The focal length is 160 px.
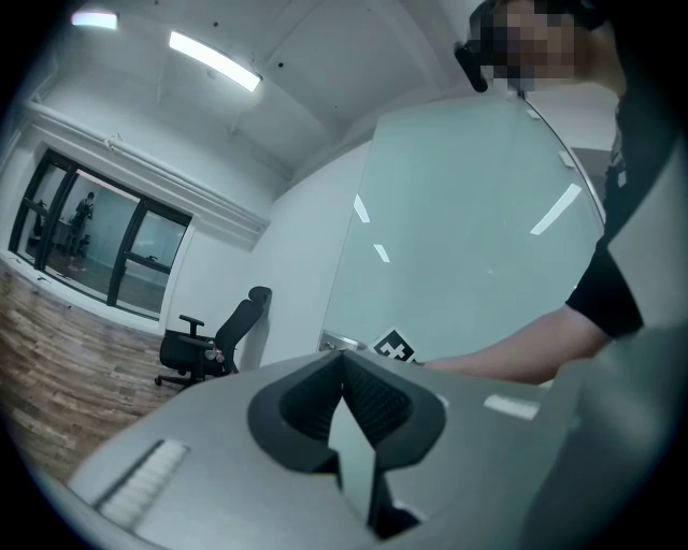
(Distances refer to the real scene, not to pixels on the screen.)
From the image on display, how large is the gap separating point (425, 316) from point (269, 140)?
126.20 inches

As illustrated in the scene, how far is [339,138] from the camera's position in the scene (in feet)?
6.424

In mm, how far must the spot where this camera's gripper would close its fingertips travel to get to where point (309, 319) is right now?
900

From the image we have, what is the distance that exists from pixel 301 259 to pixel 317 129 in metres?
2.062

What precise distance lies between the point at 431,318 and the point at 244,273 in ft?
8.342

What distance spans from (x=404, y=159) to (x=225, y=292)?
265.6cm

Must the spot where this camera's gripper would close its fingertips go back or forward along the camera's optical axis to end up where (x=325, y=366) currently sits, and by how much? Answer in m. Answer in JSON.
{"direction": "back", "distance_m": 0.023}

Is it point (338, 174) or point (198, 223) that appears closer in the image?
point (338, 174)

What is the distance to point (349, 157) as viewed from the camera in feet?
4.251

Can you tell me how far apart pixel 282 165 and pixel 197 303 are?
2.719m

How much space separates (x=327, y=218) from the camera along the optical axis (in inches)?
45.74

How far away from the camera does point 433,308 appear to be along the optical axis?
1.228ft

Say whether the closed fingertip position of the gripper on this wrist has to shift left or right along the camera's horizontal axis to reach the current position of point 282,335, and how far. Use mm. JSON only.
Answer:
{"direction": "left", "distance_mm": 455}

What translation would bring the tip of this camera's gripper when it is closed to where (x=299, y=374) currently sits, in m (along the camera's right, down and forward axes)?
(-0.030, -0.002, -0.037)

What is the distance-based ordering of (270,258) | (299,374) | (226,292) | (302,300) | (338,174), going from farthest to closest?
(226,292), (270,258), (338,174), (302,300), (299,374)

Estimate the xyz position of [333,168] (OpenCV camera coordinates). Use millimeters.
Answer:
(-93, -1031, 1426)

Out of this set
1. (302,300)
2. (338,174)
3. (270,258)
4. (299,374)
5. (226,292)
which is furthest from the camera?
(226,292)

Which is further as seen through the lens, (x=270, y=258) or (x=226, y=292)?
(x=226, y=292)

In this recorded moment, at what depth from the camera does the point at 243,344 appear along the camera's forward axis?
5.078 feet

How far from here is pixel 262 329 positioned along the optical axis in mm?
1331

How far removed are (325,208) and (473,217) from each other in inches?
42.10

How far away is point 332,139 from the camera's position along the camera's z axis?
6.331ft

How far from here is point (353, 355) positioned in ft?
0.319

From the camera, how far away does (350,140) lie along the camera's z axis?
167.3cm

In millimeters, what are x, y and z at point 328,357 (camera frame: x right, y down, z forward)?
(-10, 54, 97)

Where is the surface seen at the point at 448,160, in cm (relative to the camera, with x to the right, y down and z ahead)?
(37.8, -40.5, 45.3)

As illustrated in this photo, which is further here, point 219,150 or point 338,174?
point 219,150
